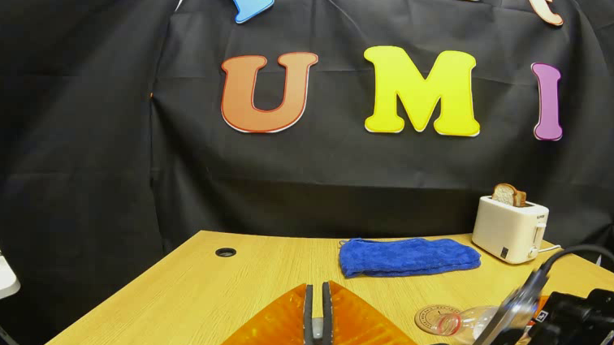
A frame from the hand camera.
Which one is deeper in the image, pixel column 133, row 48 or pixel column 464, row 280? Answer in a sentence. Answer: Comparing pixel column 464, row 280 with pixel column 133, row 48, the object at greater depth is pixel column 133, row 48.
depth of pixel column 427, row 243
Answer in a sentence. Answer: Pixel column 427, row 243 has a depth from the camera of 575 millimeters.
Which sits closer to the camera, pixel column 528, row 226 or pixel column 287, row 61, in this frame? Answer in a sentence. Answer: Measured from the camera, the closer of pixel column 528, row 226 and pixel column 287, row 61 is pixel column 528, row 226.
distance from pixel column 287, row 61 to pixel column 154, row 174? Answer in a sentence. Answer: From pixel column 287, row 61 to pixel column 154, row 174 it is 590 millimeters.
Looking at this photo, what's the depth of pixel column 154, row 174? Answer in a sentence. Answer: Relative to the camera, pixel column 154, row 174 sits at a depth of 756 millimeters.
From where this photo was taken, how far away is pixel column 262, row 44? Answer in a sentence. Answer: From the lens, pixel column 262, row 44 is about 736 millimeters away.
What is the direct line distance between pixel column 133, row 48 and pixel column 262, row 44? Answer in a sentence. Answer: Pixel column 133, row 48 and pixel column 262, row 44 are 447 millimeters apart.
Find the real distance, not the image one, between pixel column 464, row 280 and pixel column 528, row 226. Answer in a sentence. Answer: The distance of pixel column 464, row 280 from pixel column 528, row 226 is about 207 millimeters.
